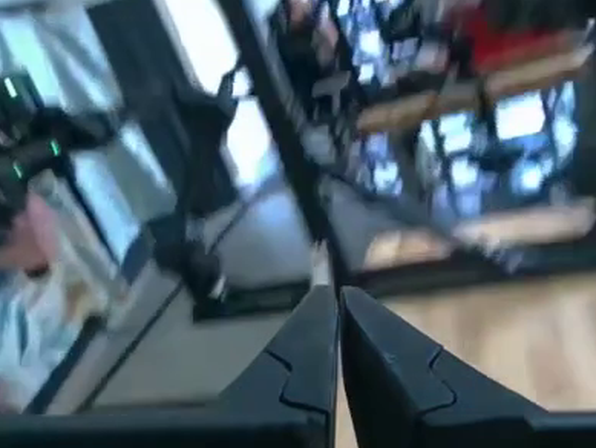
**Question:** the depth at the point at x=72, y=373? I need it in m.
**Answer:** 2.65 meters.

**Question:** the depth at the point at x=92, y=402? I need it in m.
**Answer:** 2.41 meters.

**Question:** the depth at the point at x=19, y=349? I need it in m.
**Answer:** 2.40 meters.

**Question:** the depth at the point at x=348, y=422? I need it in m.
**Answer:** 0.54 meters.

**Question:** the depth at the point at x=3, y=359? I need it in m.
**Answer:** 2.30 meters.

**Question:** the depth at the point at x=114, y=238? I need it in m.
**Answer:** 3.19 meters.

